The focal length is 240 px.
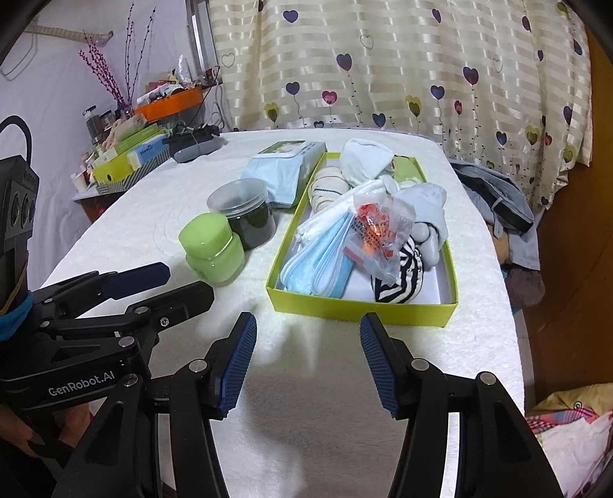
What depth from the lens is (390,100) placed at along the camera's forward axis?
63.2cm

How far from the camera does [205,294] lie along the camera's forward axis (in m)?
0.130

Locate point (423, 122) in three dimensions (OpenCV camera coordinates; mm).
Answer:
(387, -422, 658)

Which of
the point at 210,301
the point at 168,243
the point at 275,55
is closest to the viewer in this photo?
the point at 210,301

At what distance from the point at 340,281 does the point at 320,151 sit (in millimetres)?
246

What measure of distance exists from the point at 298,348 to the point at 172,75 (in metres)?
1.132

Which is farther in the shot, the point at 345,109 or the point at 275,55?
the point at 345,109

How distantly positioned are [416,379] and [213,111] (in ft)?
3.567

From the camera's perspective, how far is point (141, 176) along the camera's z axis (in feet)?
1.936

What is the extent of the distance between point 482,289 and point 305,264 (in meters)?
0.178

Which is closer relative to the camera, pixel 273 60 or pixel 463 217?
pixel 463 217

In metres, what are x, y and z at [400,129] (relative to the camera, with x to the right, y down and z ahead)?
(0.312, -0.399, 0.692)

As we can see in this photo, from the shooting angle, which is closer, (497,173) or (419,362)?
(419,362)

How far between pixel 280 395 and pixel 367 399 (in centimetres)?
6.2

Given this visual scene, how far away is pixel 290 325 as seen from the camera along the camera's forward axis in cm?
19.6

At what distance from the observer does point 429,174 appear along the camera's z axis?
0.367 m

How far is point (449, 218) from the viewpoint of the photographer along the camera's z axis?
274mm

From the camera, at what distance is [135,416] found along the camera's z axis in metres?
0.043

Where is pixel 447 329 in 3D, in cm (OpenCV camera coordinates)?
(11.9, 6.7, 17.0)

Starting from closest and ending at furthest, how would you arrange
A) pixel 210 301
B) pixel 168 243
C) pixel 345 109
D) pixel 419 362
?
pixel 419 362, pixel 210 301, pixel 168 243, pixel 345 109

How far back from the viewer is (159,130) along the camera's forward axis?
67.9 cm

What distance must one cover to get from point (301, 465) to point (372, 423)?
0.056 meters

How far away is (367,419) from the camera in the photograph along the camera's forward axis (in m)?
0.131
